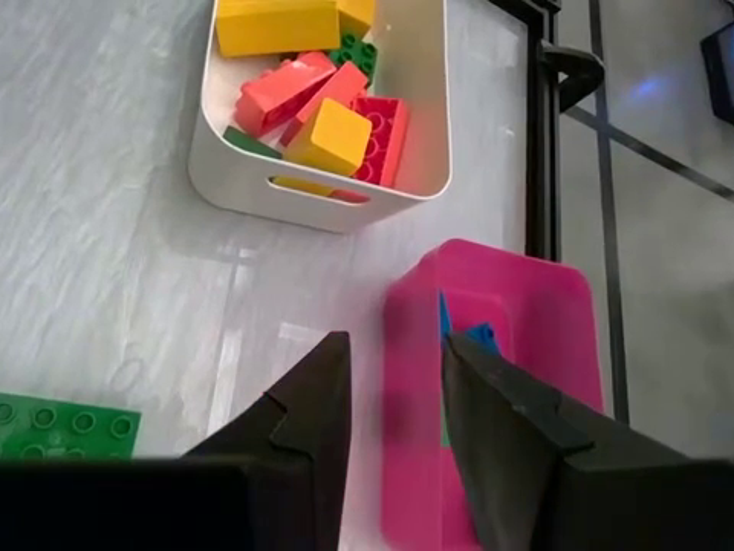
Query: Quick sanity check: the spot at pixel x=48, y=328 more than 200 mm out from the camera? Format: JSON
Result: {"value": true}
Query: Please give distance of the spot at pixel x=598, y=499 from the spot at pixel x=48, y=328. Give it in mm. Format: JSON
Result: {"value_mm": 260}
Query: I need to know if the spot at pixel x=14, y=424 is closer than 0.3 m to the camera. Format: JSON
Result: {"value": true}
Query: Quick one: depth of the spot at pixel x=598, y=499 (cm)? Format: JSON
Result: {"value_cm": 5.2}
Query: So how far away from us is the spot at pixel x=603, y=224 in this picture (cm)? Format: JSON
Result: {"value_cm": 187.5}
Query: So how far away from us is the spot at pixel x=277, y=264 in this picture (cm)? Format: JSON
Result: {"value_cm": 30.6}
